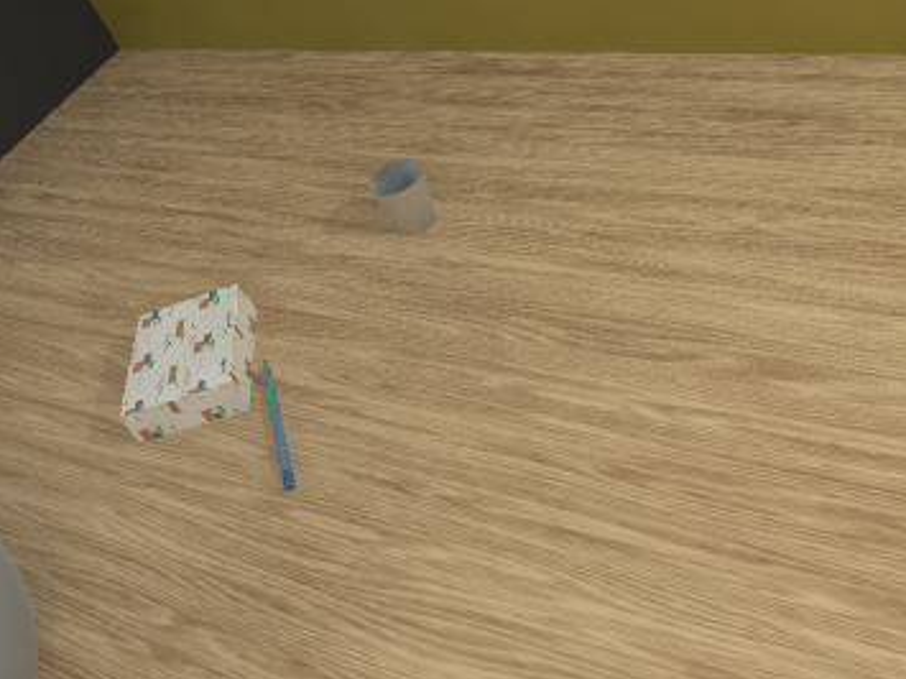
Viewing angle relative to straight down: 49°
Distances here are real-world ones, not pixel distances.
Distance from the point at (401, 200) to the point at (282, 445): 219 mm
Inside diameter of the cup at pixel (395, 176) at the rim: 44 mm
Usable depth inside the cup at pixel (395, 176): 46 mm
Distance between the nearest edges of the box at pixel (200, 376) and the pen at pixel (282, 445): 10 mm
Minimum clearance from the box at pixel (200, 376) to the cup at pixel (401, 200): 126 mm
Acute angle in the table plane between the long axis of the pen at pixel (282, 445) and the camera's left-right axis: 74°
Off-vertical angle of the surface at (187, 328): 90°
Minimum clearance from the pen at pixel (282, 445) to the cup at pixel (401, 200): 152 mm
